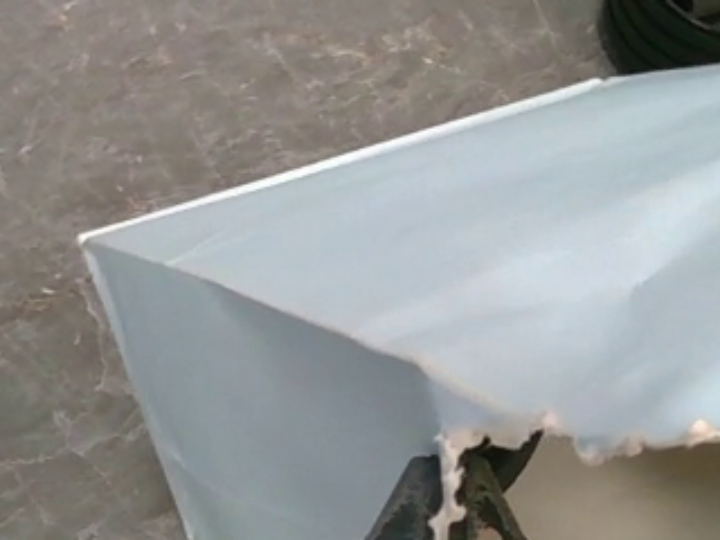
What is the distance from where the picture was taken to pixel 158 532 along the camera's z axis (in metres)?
0.335

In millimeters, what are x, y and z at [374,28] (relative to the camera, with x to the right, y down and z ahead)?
(8, -110, 458)

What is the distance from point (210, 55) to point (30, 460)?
0.616ft

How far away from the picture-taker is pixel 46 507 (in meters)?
0.332

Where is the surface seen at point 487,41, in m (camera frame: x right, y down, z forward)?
(0.061, -0.107, 0.468)

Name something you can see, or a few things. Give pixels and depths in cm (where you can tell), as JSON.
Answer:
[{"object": "paper bag", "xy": [660, 241]}, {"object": "table", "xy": [167, 19], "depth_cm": 43.5}]

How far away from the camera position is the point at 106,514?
0.335 metres

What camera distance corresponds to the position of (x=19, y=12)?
0.421 meters

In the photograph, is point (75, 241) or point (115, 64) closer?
point (75, 241)

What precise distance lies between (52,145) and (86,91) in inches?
1.15

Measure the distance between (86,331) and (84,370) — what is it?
0.049ft

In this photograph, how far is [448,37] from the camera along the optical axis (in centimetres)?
46.5

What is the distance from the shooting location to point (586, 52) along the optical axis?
479 millimetres

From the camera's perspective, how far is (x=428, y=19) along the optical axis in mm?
467

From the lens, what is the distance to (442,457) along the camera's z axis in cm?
13.5
